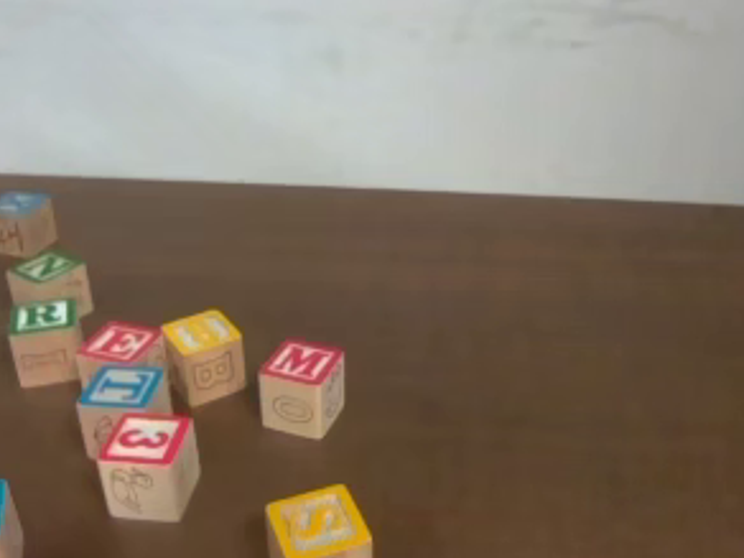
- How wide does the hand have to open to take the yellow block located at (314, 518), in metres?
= 0.029
